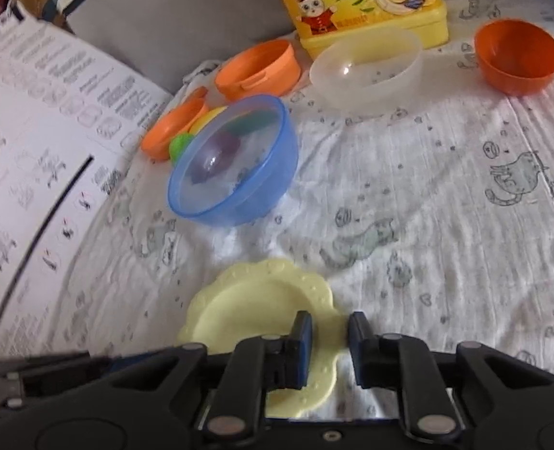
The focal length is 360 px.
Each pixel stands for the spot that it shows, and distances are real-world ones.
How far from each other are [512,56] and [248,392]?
0.277 meters

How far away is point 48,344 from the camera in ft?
1.141

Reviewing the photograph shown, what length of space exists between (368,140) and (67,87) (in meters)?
0.539

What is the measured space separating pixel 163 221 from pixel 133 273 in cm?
5.4

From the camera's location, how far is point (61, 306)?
374mm

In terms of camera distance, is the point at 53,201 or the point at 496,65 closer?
the point at 496,65

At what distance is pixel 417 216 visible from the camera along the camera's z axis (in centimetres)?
18.8

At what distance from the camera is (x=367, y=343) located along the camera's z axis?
100mm

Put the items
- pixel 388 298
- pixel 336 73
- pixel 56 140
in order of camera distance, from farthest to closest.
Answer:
1. pixel 56 140
2. pixel 336 73
3. pixel 388 298

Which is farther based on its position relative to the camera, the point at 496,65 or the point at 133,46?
the point at 133,46

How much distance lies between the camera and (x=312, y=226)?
0.722 ft

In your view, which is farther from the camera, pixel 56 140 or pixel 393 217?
pixel 56 140

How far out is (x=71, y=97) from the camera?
50.6 cm

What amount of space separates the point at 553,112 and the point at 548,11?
0.593ft

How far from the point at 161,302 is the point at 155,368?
0.179m

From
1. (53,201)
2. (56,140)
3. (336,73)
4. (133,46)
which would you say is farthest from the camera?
(133,46)

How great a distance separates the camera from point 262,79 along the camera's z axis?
1.056ft

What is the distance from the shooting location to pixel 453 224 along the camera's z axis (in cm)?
17.4

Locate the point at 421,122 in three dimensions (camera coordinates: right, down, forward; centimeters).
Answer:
(9.9, -7.3, 22.8)

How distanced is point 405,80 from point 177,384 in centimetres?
23.9

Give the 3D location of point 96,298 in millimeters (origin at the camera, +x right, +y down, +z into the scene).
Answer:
(-175, 67, 307)

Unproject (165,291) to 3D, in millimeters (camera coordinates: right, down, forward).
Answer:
(-84, 48, 256)

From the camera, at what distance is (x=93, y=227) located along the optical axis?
1.337 feet
